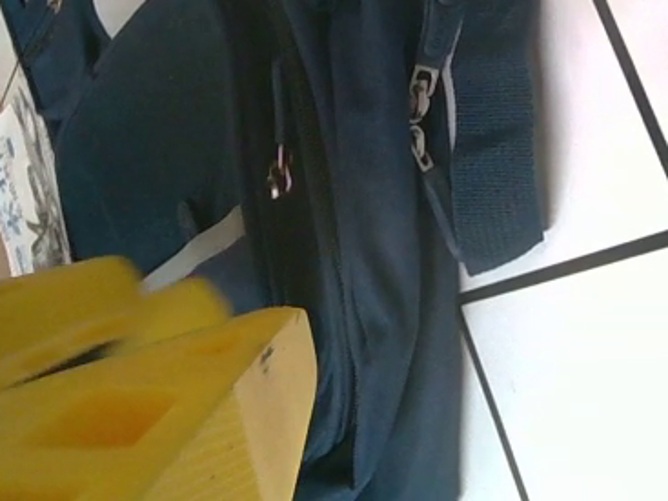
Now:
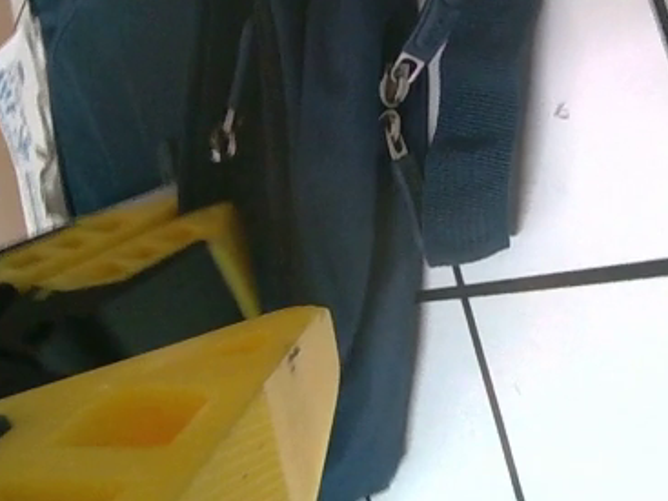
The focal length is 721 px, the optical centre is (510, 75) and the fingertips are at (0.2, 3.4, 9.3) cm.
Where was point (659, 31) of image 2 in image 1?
[608, 37]
